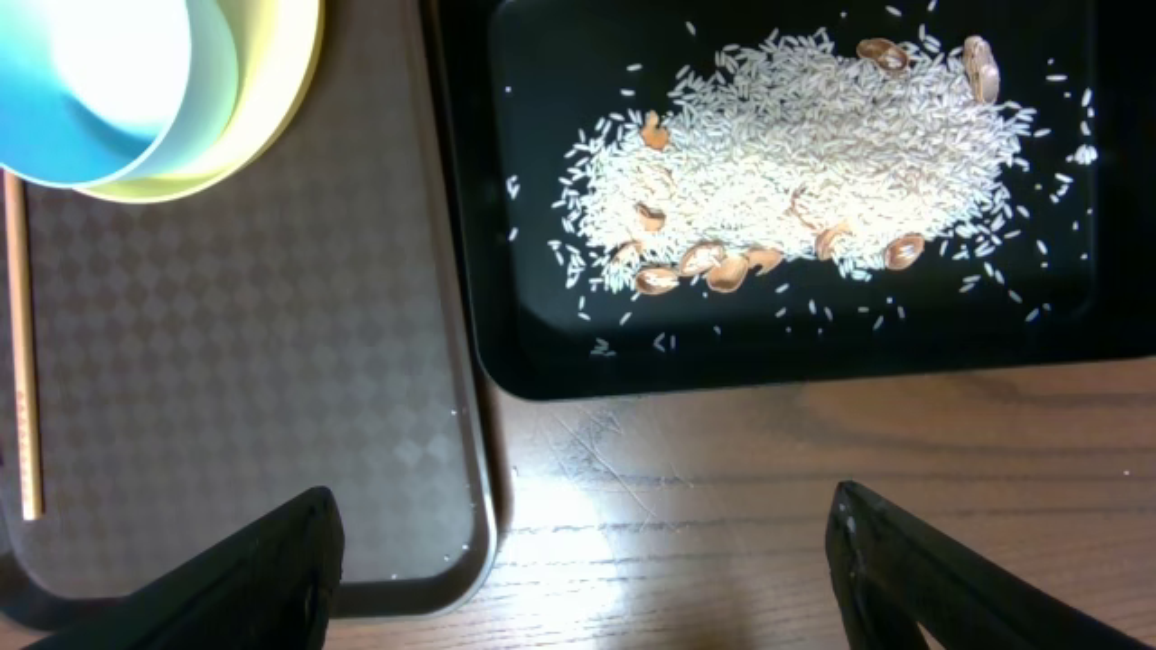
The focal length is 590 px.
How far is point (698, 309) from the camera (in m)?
0.268
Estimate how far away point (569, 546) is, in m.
0.293
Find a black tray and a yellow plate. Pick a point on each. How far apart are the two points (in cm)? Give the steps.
Black tray: pixel (548, 47), depth ≈ 26.3 cm
Yellow plate: pixel (279, 26), depth ≈ 26.8 cm
Offset in the image plane ≈ 12.5 cm
Depth offset = 26.8 - 26.3 = 0.5 cm
Distance = √(offset in the image plane² + depth offset²) = √(12.5² + 0.5²) = 12.5 cm
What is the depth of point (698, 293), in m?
0.267
